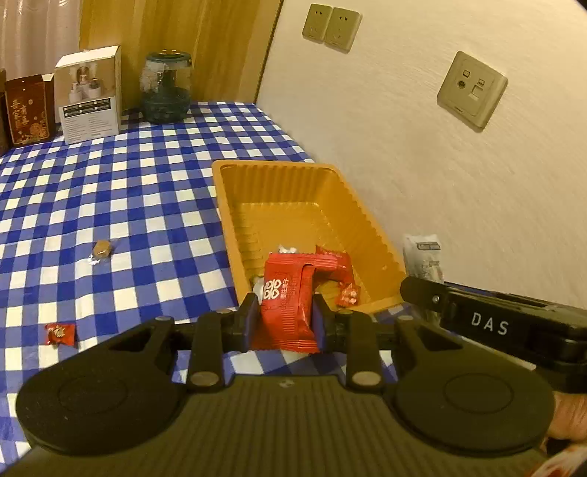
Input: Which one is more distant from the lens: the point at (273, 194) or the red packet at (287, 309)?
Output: the point at (273, 194)
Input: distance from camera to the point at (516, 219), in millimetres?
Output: 270mm
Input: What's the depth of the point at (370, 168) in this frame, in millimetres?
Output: 468mm
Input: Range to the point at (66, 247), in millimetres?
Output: 282mm
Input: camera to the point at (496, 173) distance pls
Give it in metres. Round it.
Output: 0.28m
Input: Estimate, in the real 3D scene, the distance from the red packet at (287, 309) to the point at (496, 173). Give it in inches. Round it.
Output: 13in
